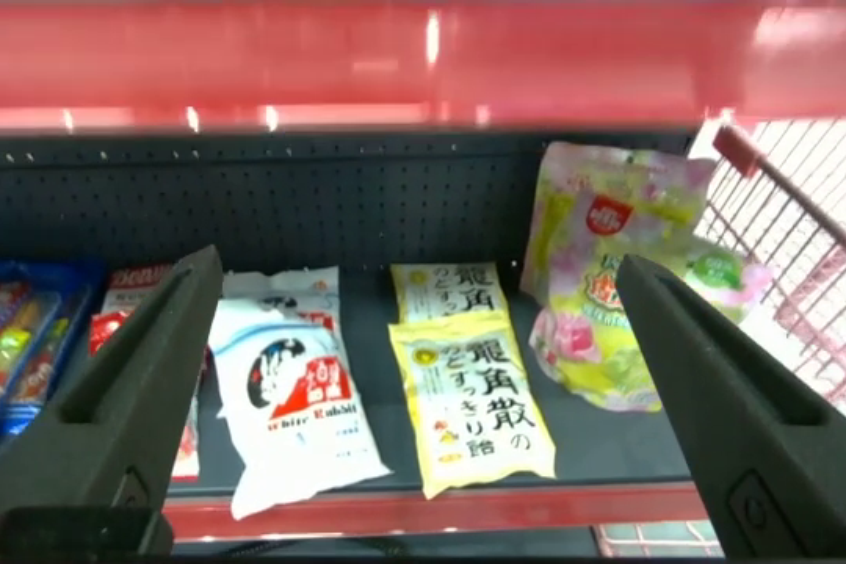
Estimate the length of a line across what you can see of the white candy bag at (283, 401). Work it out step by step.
True size ≈ 19.3 cm
Edge pixels: (254, 300), (311, 495)
Size in pixels = √((311 − 254)² + (495 − 300)²) = 203 px
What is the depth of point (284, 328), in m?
0.493
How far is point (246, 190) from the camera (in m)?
0.561
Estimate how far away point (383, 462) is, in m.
0.473
